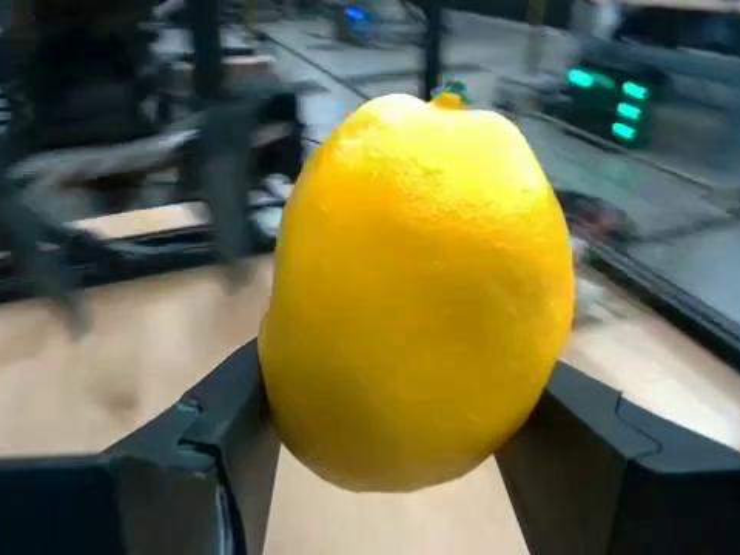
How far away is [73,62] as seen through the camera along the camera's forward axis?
0.196m

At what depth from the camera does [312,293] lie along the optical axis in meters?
0.072

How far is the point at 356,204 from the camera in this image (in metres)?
0.070

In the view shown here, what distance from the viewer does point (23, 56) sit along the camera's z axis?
18.9 centimetres

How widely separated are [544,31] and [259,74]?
4627 millimetres

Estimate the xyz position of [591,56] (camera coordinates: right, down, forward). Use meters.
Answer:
(1.431, -1.440, 3.363)

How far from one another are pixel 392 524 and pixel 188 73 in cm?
28.1

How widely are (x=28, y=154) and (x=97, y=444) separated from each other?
9.95 inches

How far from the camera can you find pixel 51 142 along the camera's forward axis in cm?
19.8

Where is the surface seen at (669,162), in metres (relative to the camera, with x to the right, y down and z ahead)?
(1.727, -0.665, 3.027)

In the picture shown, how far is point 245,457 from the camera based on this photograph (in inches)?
2.82

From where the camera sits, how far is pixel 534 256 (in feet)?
0.236

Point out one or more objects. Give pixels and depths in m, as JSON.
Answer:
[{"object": "lemon", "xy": [417, 292], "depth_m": 0.070}]

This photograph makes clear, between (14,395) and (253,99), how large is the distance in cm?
36.0

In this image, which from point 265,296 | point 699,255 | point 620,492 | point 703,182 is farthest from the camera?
point 703,182

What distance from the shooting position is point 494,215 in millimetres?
70

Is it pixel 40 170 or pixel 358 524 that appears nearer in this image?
pixel 40 170
